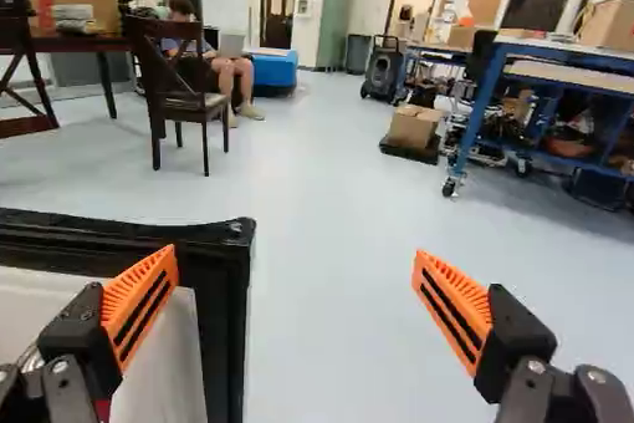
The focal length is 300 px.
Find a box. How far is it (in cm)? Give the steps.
Pixel: (413, 127)
Edge pixels: (392, 122), (433, 131)
Apparent span = sqrt((433 - 392)**2 + (131 - 122)**2) = 42 px
Actual span ~ 37.5 cm
Distance from the camera = focal length * actual span / apparent span = 300 * 37.5 / 42 = 267.9 cm
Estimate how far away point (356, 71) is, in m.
7.71
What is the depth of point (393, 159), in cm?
260.9
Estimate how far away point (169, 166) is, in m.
2.10
